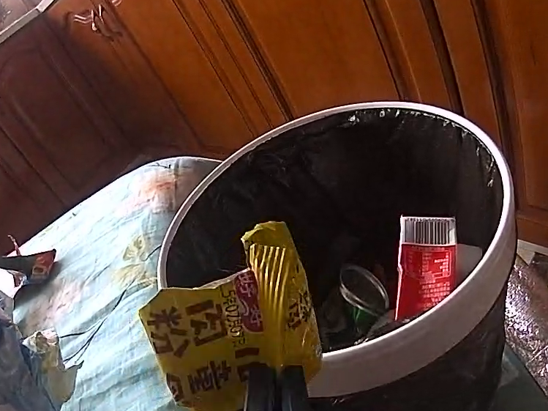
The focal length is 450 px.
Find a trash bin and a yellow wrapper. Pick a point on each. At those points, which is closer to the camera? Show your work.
Trash bin: pixel (342, 172), depth ≈ 32.1 cm
Yellow wrapper: pixel (229, 324), depth ≈ 12.0 cm
Compare the depths: 12.0 < 32.1
Closer to the camera: yellow wrapper
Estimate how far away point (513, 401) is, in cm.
33.3
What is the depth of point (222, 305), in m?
0.12
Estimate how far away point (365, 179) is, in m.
0.32
